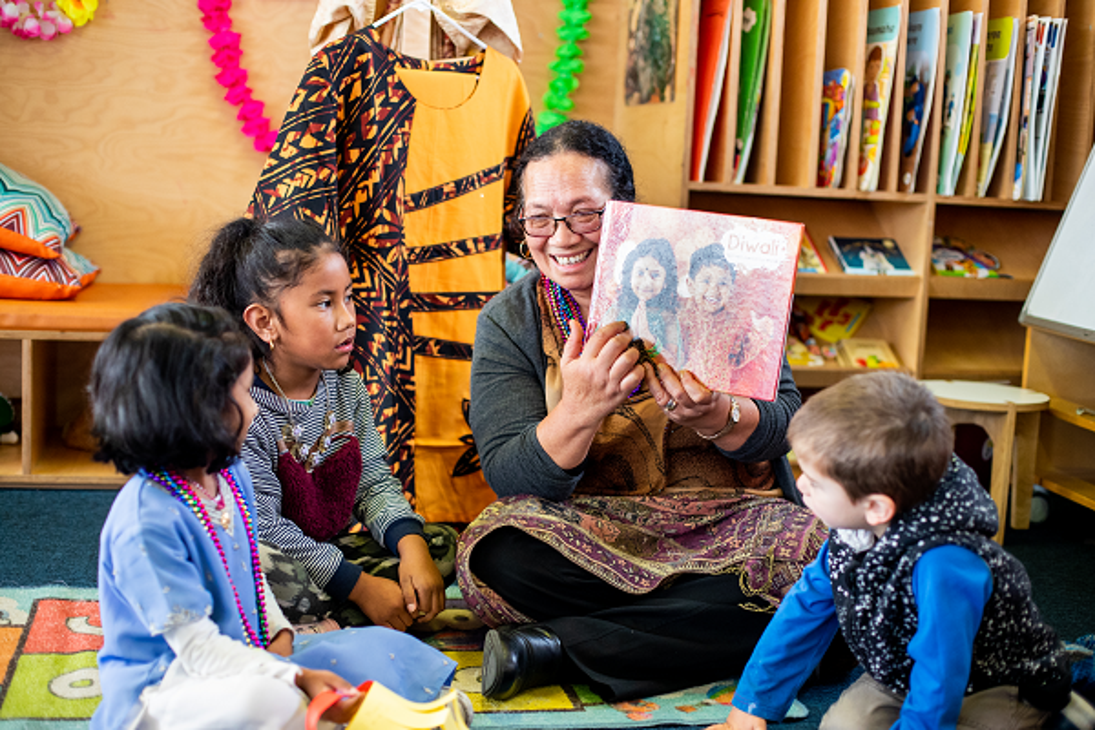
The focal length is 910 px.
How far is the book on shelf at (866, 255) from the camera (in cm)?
282.8
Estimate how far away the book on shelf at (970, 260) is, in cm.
292.0
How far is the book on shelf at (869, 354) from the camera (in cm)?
285.4
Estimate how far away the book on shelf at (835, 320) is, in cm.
297.1
